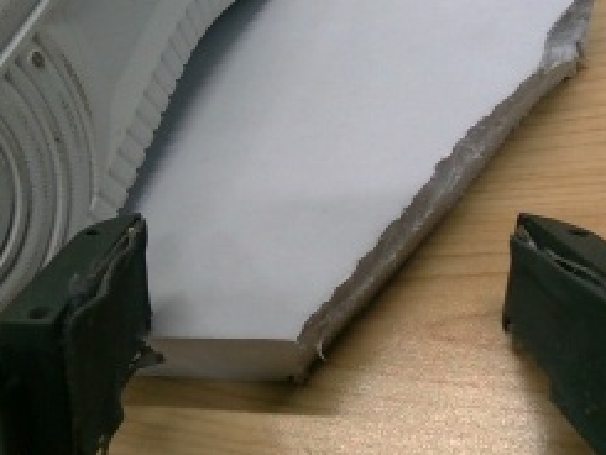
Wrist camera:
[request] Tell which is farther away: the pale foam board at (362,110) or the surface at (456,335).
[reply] The pale foam board at (362,110) is further away.
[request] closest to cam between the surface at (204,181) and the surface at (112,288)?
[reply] The surface at (112,288) is closer to the camera.
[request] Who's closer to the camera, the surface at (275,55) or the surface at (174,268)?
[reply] The surface at (174,268) is closer to the camera.
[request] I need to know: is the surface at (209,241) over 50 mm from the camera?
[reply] yep
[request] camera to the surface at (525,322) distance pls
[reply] I'd estimate 85 mm.
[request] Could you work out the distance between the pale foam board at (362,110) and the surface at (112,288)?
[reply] It comes to 78 mm.
